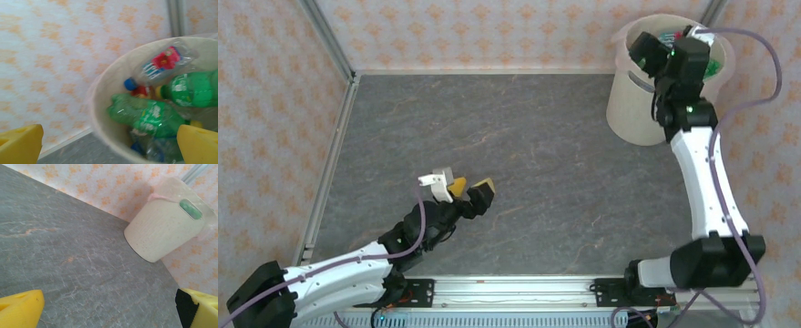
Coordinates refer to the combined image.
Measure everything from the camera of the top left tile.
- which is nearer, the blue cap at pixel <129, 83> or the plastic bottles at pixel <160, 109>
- the plastic bottles
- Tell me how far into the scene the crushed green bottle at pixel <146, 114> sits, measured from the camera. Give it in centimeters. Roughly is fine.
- 23 cm
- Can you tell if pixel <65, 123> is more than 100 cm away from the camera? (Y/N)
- N
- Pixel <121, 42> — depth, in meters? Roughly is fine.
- 0.43 m
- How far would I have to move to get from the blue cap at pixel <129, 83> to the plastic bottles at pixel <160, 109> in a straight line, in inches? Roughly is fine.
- 5 in
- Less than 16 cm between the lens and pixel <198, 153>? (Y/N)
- Y
